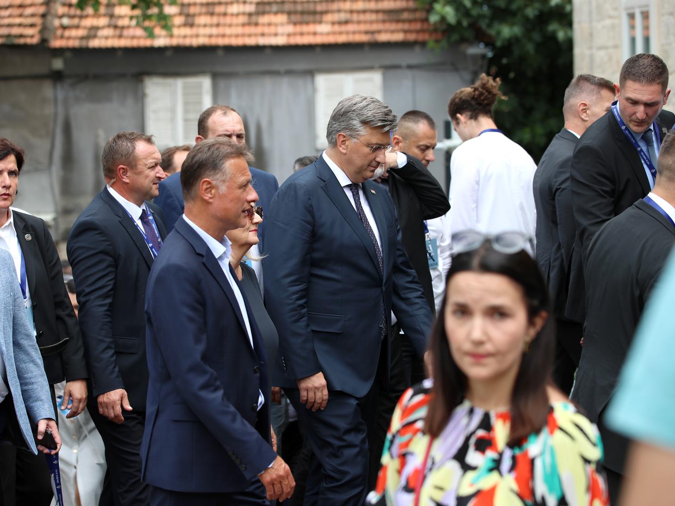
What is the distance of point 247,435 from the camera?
11.8 ft

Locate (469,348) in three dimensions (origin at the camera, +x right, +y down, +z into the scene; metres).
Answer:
(0.35, 0.25, 2.43)

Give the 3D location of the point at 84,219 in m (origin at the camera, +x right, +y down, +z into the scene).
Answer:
(-1.44, -0.19, 5.17)

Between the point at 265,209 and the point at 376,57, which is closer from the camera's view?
the point at 265,209

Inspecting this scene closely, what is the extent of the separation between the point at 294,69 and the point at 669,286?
18.9 m

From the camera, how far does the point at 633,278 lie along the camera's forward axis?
12.9 feet

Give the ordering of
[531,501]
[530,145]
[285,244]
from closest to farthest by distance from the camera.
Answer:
[531,501] < [285,244] < [530,145]

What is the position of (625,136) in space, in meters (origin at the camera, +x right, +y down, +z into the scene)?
(1.66, -0.67, 5.27)

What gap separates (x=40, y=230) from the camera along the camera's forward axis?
5.33 m

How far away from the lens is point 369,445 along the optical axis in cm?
537

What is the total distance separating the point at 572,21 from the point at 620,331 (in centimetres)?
1496

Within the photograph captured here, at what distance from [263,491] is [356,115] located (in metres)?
2.03

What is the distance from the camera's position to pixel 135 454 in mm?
5114

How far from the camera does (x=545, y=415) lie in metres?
2.42

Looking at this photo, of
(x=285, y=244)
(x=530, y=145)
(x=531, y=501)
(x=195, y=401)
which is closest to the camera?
(x=531, y=501)

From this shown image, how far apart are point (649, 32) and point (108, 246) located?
7148mm

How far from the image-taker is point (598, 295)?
162 inches

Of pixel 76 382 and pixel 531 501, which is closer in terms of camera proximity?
pixel 531 501

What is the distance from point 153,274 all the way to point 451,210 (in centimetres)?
368

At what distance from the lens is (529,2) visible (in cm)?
1749

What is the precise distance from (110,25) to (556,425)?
61.5 ft

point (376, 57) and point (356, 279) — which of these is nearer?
point (356, 279)

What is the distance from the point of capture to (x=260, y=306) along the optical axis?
14.1 feet
